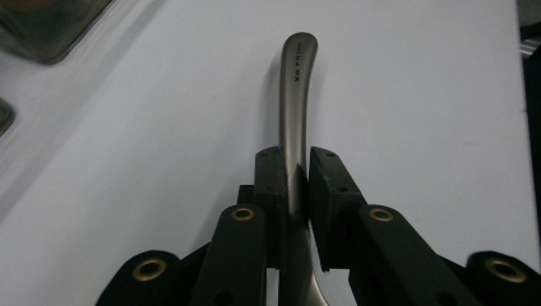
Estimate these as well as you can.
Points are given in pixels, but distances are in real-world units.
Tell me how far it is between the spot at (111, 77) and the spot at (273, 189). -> Looks like 5.3 inches.
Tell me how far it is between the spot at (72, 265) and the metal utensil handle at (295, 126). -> Looks like 4.3 inches.
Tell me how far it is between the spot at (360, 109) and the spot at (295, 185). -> Looks like 3.2 inches.
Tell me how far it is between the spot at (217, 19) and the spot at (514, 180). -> Looks like 7.7 inches.
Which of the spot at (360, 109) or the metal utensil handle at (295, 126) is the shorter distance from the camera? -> Going with the metal utensil handle at (295, 126).
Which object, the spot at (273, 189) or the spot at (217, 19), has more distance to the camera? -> The spot at (217, 19), it's more distant.
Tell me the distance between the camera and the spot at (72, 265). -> The spot at (72, 265) sits about 4.5 inches away.
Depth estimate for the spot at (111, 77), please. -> That's 6.2 inches.
